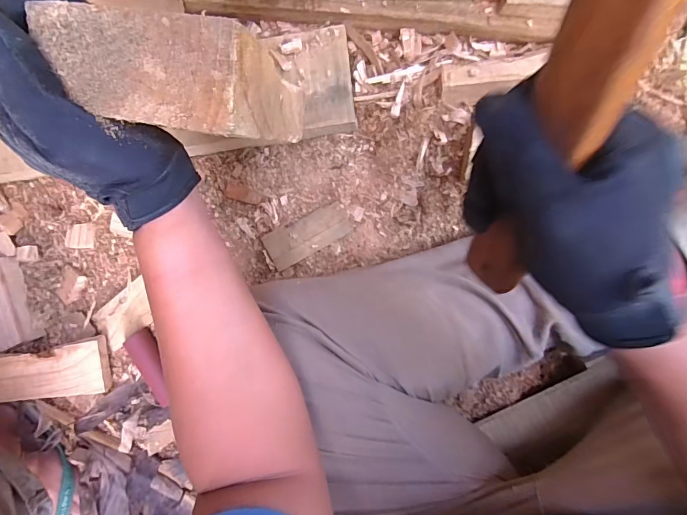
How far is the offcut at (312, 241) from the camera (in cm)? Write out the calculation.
Endpoints: (269, 255), (347, 213)
Actual size ≈ 11.5 cm
Size in pixels = √((347 - 269)² + (255 - 213)²) = 89 px
Focal length ≈ 400 px
Distance from the camera = focal length · actual size / size in pixels = 400 · 11.5 / 89 = 51.7 cm
